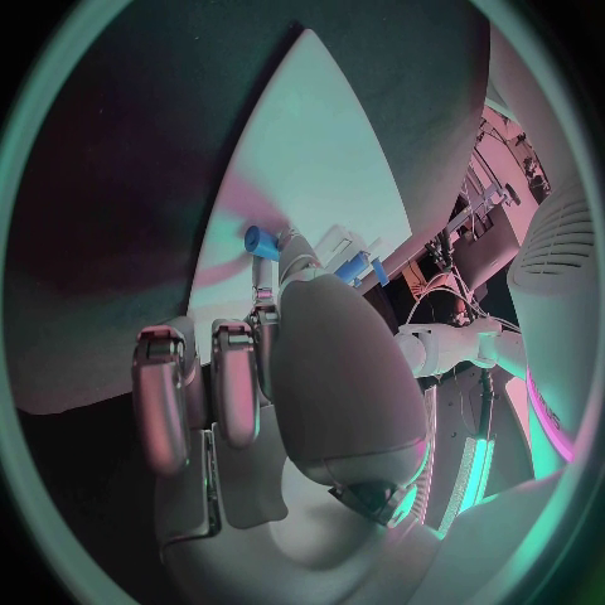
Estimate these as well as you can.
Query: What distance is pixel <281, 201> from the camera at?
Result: Approximately 98 mm.
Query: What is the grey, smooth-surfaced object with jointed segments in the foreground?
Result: A robotic hand
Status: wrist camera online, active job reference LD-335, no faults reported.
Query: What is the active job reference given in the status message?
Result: LD-335
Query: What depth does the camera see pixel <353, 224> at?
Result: Approximately 165 mm.
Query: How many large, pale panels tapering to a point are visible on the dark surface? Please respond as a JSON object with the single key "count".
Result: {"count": 1}
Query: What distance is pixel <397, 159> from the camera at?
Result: Approximately 111 mm.
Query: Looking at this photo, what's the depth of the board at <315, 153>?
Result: Approximately 81 mm.
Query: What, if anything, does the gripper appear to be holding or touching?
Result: The gripper appears to be holding a blue cylindrical object at its fingertips.
